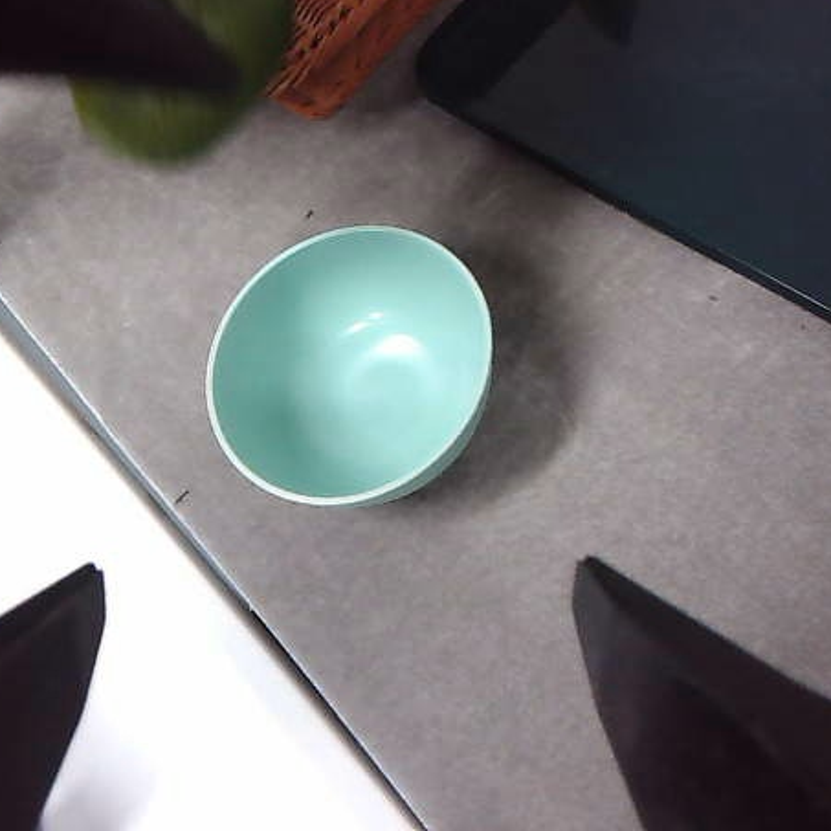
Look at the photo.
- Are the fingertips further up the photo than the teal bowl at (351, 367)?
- no
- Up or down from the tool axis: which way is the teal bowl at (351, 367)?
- down
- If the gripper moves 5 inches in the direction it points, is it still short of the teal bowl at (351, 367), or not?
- yes
